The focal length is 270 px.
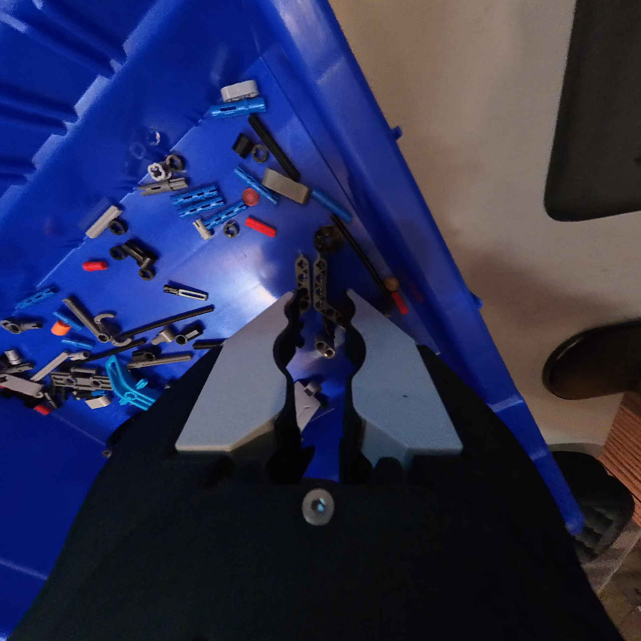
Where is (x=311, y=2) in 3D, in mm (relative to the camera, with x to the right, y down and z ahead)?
(-2, -84, 71)

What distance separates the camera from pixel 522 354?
0.189 metres

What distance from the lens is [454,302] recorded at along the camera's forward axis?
112mm

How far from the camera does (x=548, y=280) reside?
0.164m

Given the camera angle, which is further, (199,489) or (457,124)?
(457,124)

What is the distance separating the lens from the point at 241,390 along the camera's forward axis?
7.7 cm

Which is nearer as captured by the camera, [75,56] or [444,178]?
[75,56]

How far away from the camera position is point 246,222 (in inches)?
5.43

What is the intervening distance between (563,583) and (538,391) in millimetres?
206

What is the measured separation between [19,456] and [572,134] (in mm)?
363

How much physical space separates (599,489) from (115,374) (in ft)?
1.211

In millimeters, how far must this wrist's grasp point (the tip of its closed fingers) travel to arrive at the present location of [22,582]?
238

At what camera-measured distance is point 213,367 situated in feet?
0.279

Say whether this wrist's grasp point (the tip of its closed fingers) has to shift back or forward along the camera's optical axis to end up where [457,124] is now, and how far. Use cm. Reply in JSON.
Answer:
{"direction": "back", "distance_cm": 2.5}

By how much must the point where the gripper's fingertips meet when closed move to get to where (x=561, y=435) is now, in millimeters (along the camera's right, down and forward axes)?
(205, 113, 77)

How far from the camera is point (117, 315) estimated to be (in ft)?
0.542

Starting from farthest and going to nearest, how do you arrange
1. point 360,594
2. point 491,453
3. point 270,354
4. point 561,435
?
point 561,435, point 270,354, point 491,453, point 360,594

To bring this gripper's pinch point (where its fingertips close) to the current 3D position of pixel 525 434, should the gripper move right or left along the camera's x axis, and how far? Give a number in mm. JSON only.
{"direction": "right", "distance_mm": 95}

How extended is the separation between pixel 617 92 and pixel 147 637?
0.214 m

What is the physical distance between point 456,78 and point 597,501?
0.989 ft

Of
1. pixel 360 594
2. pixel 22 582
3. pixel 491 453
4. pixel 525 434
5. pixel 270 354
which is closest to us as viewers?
pixel 360 594

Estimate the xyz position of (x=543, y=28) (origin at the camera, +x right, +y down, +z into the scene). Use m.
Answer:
(0.093, -0.122, 0.112)

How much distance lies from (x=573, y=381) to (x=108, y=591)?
0.262 m

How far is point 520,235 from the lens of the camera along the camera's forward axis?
0.151m

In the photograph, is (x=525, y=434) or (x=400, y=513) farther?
(x=525, y=434)

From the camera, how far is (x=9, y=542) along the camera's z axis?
0.157m

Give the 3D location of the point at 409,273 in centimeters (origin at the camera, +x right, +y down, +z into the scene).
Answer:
(3.8, -2.0, 11.5)
